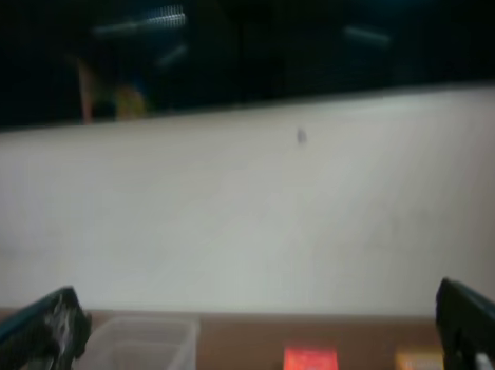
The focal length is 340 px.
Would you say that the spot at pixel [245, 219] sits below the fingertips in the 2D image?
no
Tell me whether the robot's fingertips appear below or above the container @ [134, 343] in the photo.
above
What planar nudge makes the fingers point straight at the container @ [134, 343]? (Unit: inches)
5.8 in to the left and 12.3 in down
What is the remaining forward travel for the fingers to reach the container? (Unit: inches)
roughly 9.7 in
